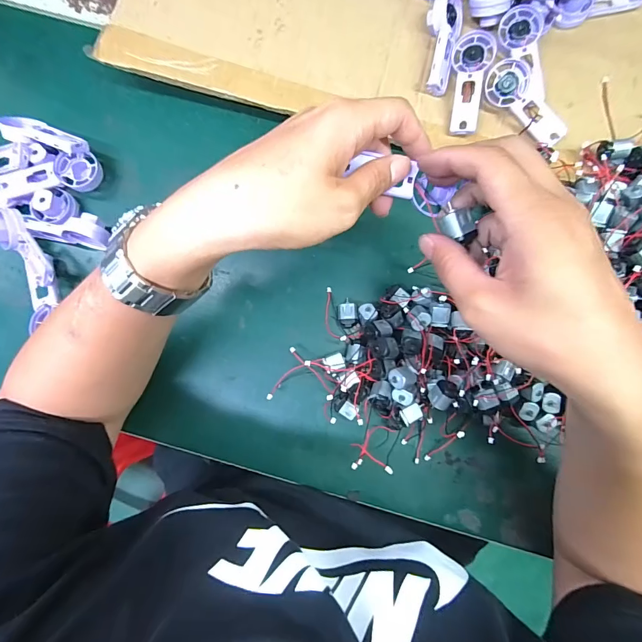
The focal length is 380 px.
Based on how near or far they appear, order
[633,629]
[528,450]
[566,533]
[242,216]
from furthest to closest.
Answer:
[528,450], [566,533], [633,629], [242,216]

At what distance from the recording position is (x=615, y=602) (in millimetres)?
247

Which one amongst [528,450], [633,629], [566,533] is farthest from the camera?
[528,450]

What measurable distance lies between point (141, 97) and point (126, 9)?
0.075 metres

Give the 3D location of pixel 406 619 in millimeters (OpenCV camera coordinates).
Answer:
(51, 179, 225)

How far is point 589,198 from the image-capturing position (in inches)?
13.06

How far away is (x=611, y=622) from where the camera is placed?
0.233m

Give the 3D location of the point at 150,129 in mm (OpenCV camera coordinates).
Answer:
(-184, -207, 405)

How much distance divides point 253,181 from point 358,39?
304 millimetres

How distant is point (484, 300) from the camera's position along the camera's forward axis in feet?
0.644

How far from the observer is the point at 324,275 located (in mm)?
389

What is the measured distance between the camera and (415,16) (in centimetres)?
39.0

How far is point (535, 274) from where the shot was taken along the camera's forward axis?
7.05 inches

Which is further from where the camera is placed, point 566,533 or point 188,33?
point 188,33

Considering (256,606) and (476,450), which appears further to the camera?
(476,450)

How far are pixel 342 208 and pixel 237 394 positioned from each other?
9.35 inches

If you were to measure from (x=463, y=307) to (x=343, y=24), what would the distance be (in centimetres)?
35.1

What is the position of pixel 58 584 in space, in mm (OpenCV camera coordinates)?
(-137, 137, 196)

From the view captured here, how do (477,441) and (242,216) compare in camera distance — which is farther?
(477,441)

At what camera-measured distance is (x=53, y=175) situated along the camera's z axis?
0.370 metres

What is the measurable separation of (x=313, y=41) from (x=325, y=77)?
0.041 metres

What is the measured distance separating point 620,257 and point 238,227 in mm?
313

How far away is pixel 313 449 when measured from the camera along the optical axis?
1.212ft
